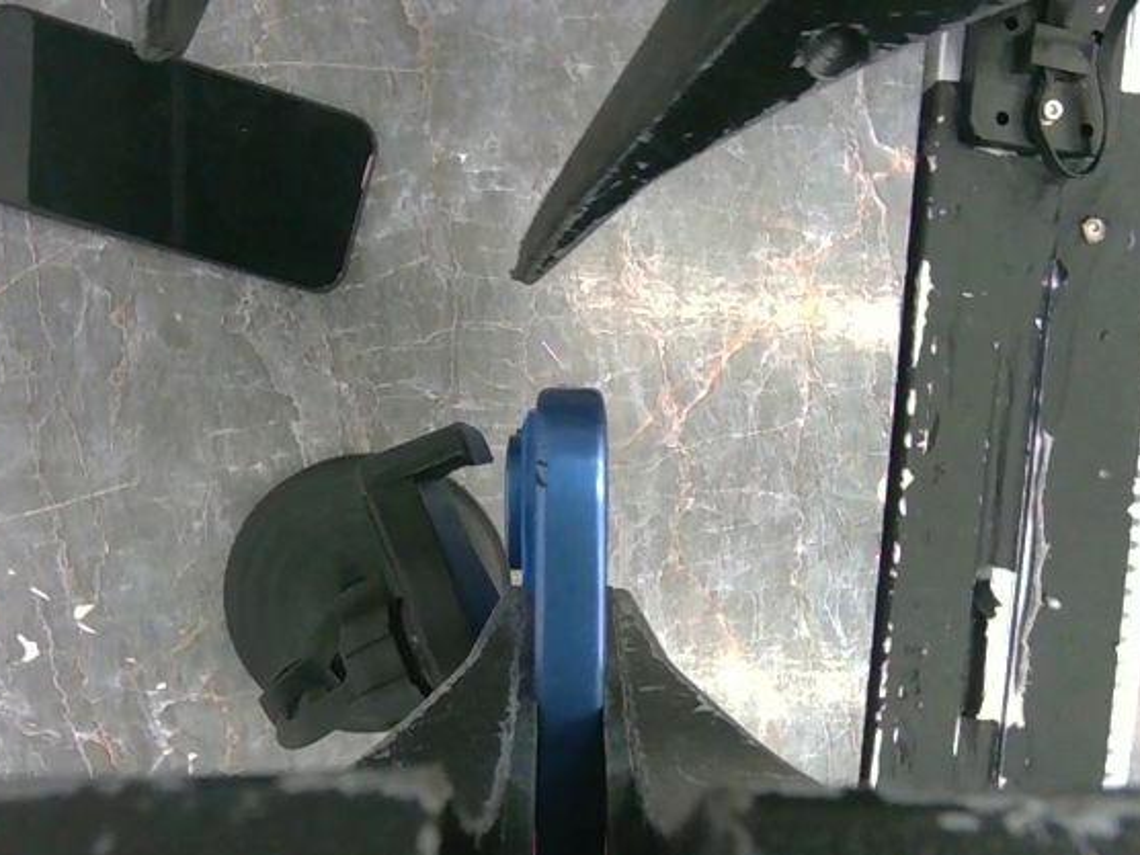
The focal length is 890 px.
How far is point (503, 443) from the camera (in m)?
0.367
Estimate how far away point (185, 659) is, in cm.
35.5
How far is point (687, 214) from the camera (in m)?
0.371
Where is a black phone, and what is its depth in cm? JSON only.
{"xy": [160, 152], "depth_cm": 33.5}
